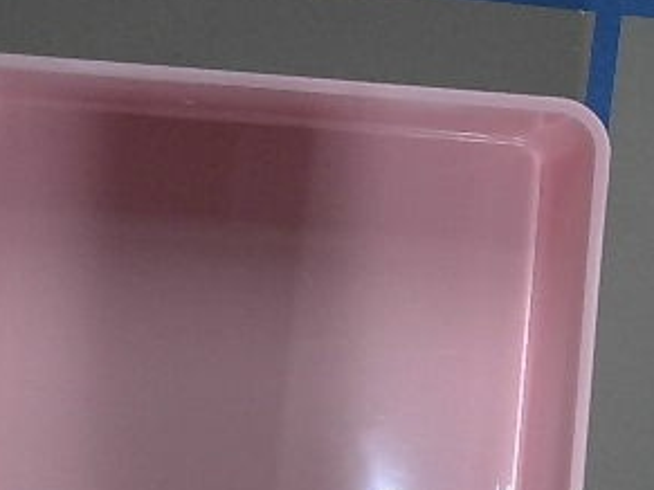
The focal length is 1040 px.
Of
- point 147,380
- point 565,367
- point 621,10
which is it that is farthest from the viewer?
point 147,380

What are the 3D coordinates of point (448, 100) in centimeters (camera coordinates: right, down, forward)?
(3.4, -4.1, 28.9)

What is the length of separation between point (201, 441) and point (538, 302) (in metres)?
0.14

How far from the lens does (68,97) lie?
1.292 feet

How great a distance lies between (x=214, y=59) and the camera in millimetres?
403

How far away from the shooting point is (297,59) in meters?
0.40

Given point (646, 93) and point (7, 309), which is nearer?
point (646, 93)

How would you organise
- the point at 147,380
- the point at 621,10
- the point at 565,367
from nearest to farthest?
the point at 565,367
the point at 621,10
the point at 147,380

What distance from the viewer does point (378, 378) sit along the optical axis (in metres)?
0.40

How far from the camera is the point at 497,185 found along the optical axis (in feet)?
1.28

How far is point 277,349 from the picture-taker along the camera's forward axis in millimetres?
406

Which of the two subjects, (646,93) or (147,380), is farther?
(147,380)

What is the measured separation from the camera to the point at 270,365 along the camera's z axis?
0.41 meters

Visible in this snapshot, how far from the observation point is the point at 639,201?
38.6 cm

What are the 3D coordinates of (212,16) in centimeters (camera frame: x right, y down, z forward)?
(-4.3, -8.7, 40.2)

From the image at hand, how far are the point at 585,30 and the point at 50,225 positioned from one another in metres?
0.22

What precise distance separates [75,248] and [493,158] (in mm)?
163

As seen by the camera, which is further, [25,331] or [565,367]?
[25,331]

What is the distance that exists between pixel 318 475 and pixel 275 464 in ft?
0.06

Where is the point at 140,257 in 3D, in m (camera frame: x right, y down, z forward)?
(-0.070, 0.004, 0.410)

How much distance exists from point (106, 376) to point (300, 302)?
80mm

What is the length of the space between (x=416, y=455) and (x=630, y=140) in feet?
0.48

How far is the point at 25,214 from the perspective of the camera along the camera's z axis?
0.41 m
